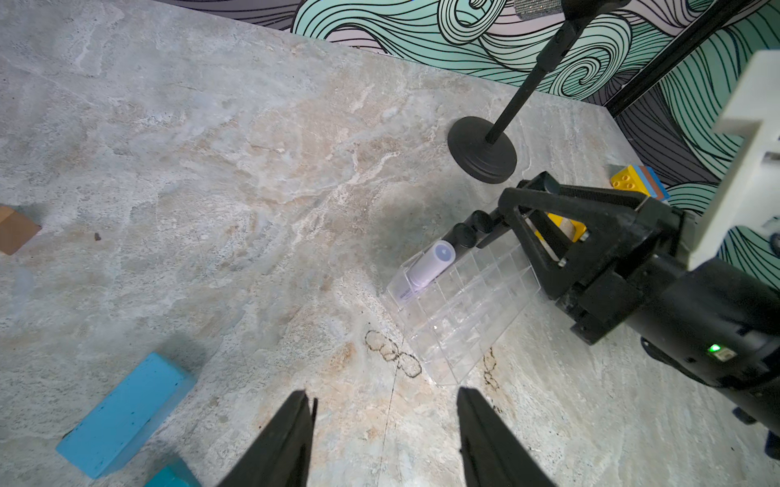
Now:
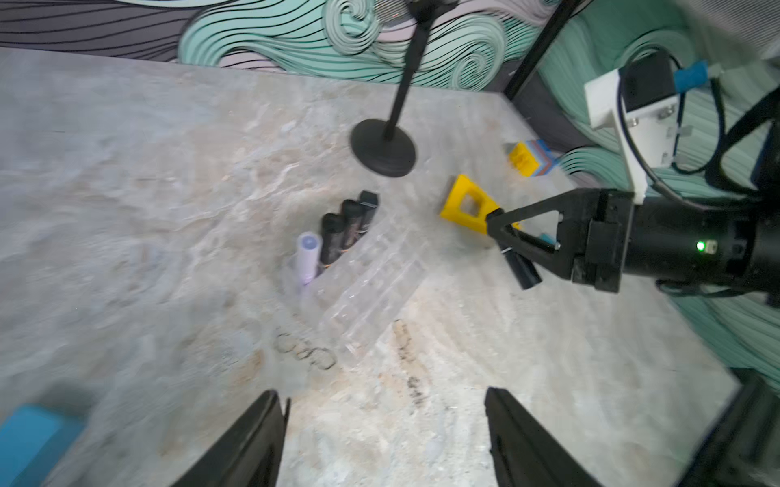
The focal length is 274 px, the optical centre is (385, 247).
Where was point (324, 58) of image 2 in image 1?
[430, 44]
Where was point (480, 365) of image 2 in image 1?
[566, 409]
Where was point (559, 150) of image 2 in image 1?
[667, 182]
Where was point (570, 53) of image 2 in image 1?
[709, 69]
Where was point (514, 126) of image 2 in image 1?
[618, 146]
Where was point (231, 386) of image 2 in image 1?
[323, 374]
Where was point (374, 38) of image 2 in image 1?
[486, 29]
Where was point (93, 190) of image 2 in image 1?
[214, 150]
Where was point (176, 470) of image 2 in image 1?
hidden
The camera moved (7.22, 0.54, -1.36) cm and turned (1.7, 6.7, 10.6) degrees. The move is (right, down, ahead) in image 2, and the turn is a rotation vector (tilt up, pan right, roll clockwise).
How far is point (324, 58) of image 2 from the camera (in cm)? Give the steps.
Match in image 1: (430, 44)
Lens distortion: small, but non-square pixels can throw off triangulation
Estimated depth: about 50.5 cm
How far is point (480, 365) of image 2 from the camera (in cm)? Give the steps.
Match in image 1: (566, 409)
Lens distortion: small, but non-square pixels can throw off triangulation
Estimated depth: about 31.5 cm
